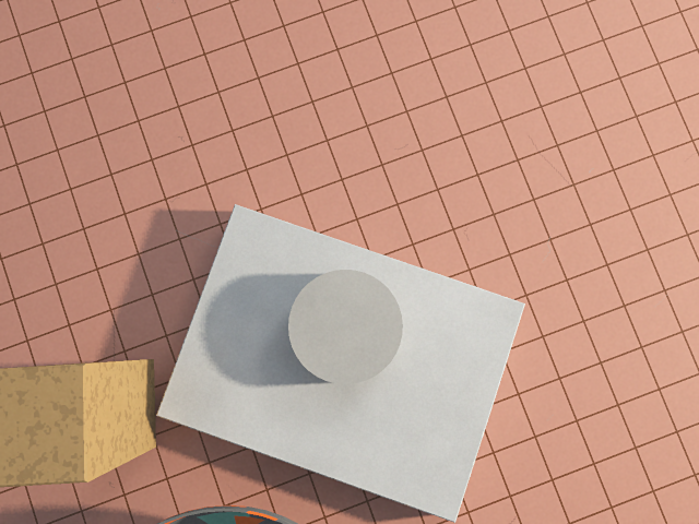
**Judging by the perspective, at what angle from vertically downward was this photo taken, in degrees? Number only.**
7

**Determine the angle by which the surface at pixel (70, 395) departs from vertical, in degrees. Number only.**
90

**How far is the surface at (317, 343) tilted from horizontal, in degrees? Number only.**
0

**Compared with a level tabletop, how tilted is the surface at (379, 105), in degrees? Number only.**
0

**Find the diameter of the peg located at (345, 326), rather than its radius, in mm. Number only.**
47

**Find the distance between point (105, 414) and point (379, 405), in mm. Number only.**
113

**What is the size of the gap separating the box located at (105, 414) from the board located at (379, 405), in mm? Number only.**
5

